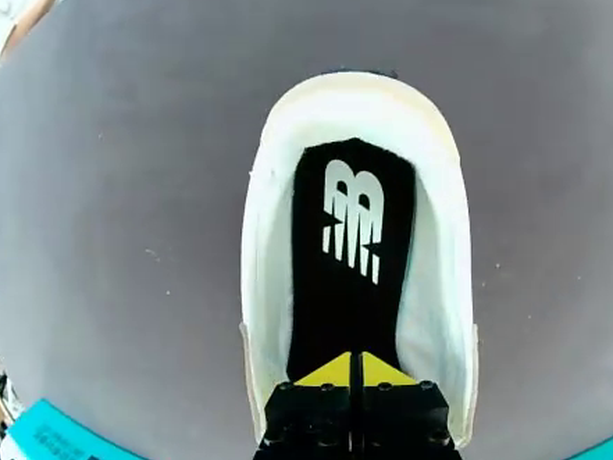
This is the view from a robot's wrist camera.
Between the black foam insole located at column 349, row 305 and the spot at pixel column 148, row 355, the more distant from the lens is the spot at pixel column 148, row 355.
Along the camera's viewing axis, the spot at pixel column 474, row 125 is 6.2 inches out.
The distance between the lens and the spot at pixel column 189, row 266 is 8.1 inches.
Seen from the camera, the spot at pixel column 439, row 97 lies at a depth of 6.3 inches.
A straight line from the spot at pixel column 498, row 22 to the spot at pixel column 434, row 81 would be 3.2 inches long.
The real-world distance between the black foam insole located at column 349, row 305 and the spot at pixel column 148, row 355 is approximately 8.4 inches.
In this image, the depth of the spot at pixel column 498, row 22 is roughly 5.5 inches.
